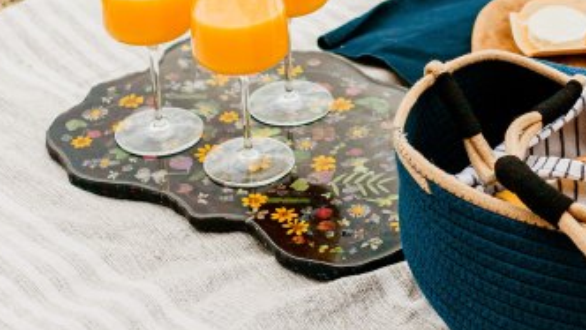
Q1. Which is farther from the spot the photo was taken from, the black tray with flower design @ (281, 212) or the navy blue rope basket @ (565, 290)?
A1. black tray with flower design

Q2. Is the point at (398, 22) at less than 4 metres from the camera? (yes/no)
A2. Yes

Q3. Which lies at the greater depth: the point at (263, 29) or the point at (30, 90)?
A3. point at (30, 90)

